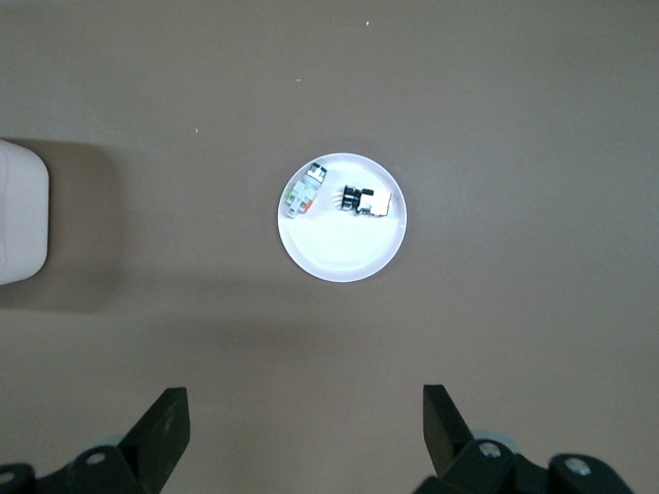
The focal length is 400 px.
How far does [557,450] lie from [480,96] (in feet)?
1.766

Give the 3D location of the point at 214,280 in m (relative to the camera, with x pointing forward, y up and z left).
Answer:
(0.597, -0.048, 0.176)

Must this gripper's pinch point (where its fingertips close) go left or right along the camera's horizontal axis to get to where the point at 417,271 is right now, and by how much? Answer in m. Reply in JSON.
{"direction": "right", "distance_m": 0.137}

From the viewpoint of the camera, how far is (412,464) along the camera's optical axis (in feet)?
1.966

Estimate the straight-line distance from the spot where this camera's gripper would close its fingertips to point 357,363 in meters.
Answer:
0.449

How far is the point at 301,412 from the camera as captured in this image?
1.972ft

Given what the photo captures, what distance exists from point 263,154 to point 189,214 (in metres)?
0.141

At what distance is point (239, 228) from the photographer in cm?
59.3

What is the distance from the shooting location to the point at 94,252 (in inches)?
23.63

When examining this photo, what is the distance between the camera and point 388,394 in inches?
23.47

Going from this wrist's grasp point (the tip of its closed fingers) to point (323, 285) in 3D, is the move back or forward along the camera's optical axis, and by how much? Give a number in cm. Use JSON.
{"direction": "forward", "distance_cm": 42.9}

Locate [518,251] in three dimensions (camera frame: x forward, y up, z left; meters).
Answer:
(0.582, -0.004, -0.273)

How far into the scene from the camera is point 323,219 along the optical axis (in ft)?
1.926

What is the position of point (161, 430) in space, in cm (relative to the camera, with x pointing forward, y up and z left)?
(12.6, -5.8, 5.5)

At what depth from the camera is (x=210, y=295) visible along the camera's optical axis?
59.8cm

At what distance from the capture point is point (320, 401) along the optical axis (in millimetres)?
600

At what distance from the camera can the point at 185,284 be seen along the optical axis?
23.57 inches

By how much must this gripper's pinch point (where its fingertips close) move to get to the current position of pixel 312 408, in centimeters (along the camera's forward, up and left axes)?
(43.6, -18.1, 1.8)

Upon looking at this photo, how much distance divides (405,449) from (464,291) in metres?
0.255

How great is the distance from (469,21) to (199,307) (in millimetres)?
576

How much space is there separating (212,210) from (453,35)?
1.423ft

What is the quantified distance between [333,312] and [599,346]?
0.397 m
